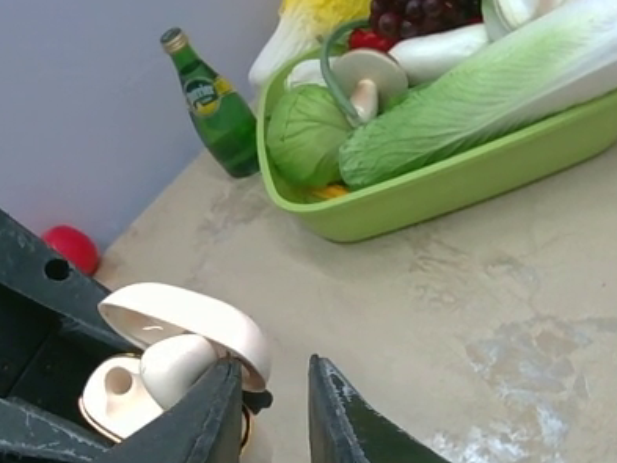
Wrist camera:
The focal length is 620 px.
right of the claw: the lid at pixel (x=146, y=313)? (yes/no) no
